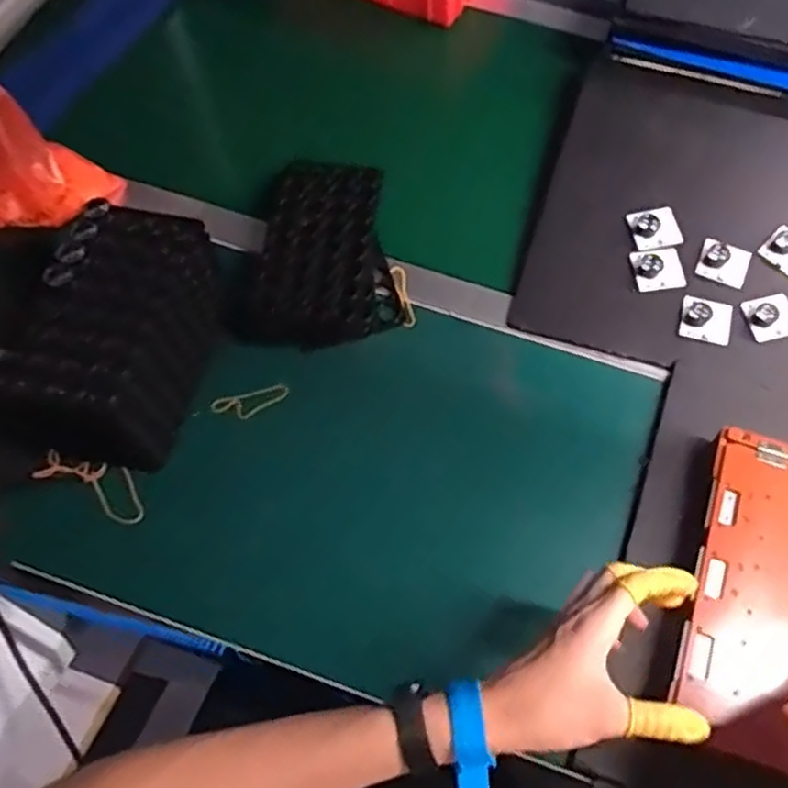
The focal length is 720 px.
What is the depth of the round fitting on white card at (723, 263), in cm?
74.6
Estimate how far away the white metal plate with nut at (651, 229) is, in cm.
75.4
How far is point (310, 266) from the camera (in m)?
0.696
